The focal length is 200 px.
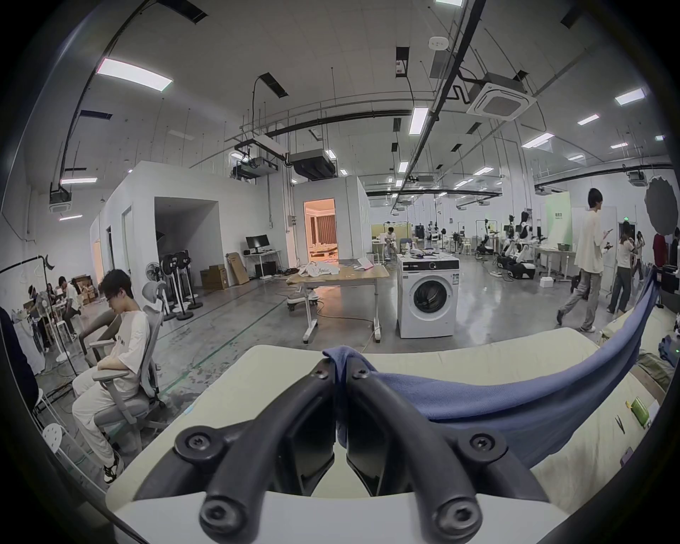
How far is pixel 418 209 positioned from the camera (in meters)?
7.398

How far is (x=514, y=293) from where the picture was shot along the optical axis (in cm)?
275.9

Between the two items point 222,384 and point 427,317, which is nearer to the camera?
point 222,384

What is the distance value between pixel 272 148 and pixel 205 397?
5.113m

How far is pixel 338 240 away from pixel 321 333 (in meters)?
4.978

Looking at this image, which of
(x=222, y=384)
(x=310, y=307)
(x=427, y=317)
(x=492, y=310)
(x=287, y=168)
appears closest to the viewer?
(x=222, y=384)

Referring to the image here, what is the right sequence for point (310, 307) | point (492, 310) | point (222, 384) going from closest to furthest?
point (222, 384) < point (492, 310) < point (310, 307)

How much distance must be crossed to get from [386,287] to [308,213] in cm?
457.9

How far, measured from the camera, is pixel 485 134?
5399mm

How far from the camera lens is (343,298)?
3.574 metres

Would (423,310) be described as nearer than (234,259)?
Yes

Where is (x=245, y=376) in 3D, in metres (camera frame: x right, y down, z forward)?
(-0.421, 0.462, 0.748)

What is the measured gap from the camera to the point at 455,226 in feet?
22.823

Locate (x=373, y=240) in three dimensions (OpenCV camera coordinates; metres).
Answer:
(1.218, -1.175, 7.318)

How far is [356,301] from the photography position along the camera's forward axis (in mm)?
3343

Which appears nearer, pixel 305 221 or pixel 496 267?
pixel 496 267

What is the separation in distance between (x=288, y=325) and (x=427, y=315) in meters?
1.728

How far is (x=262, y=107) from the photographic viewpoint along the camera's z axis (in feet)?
14.416

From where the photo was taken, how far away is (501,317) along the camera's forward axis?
208.7 centimetres

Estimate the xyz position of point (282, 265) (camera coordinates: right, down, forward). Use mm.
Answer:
(-1978, -221, 6607)

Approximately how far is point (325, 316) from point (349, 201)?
4.870 m

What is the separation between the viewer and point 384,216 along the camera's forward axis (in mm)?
7769

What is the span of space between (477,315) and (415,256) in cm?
136.7
